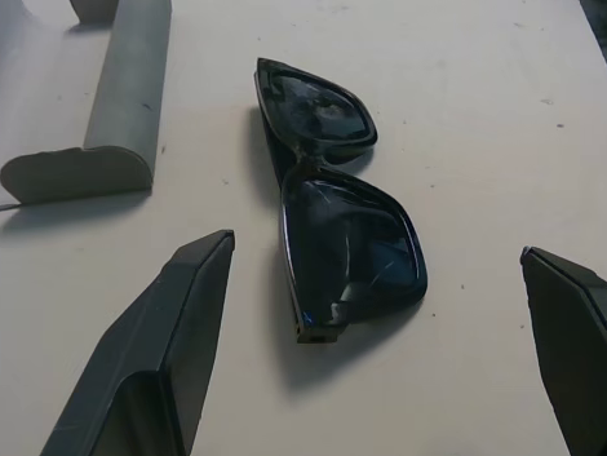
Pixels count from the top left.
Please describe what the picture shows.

A pair of dark sunglasses lies on a pale surface between two black gripper fingers, with a grey, rounded-edged object at the upper left.

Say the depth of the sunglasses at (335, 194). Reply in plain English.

The sunglasses at (335, 194) is at a depth of 0.216 m.

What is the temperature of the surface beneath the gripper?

The temperature of the surface cannot be determined from the photo.

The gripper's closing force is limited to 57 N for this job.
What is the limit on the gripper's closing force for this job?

The closing force is limited to 57 N.

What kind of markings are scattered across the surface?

Small dark specks.

